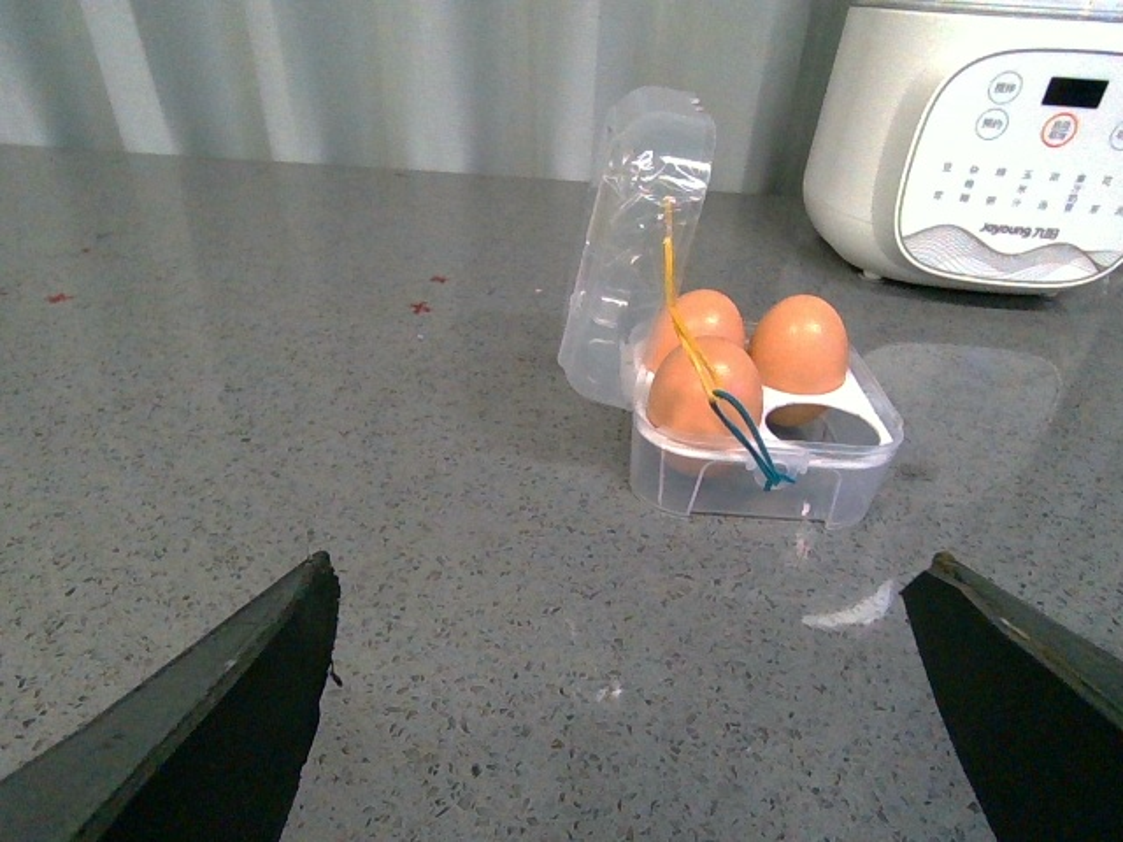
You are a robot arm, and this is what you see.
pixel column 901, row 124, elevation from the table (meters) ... 0.11
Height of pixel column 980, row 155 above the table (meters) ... 0.10
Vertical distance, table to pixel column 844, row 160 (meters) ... 0.08
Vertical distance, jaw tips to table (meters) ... 0.10
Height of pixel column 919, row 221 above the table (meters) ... 0.06
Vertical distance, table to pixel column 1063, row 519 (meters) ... 0.00
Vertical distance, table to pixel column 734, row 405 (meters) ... 0.05
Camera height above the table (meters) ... 0.17
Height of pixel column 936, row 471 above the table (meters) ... 0.00
